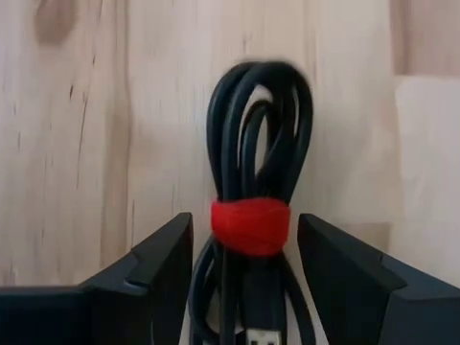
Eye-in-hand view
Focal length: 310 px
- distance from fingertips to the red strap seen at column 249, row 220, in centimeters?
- ~1.8 cm
